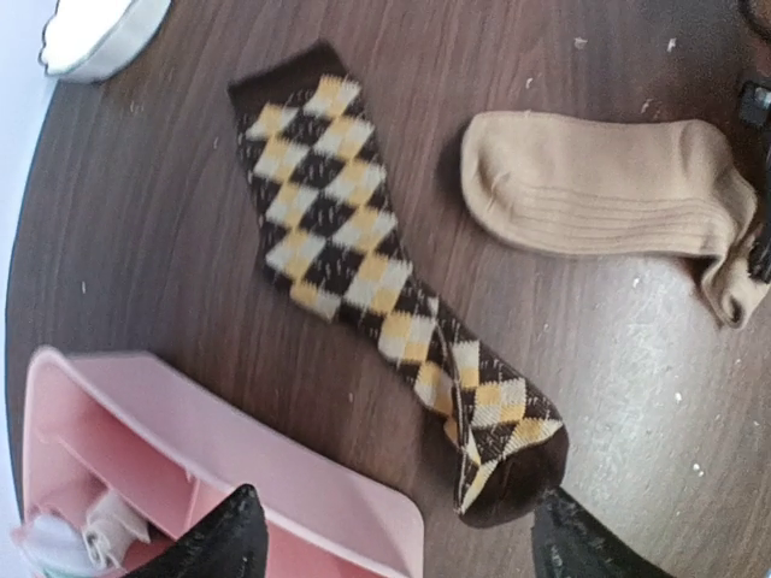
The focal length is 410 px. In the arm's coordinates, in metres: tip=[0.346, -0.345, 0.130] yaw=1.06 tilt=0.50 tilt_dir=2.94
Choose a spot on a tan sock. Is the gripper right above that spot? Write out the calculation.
Tan sock: pixel (555, 183)
Spot straight below the gripper: (435, 414)
Offset right in the image ≈ 0.066 m
Offset up in the image ≈ 0.122 m
Image right, in the arm's axes = (cos(yaw), sin(yaw)) = (cos(1.06), sin(1.06)) = (0.489, 0.872)
Image up, in the arm's axes = (-sin(yaw), cos(yaw)) = (-0.872, 0.489)
Move = offset right * image right + offset up * image up = 0.066 * (0.489, 0.872) + 0.122 * (-0.872, 0.489) = (-0.074, 0.117) m
New position = tip + move = (0.346, -0.345) + (-0.074, 0.117) = (0.272, -0.228) m
Length of the move = sqrt((-0.074)^2 + 0.117^2) = 0.138 m
Lined up (within 0.02 m)? 0.138 >= 0.02, so no
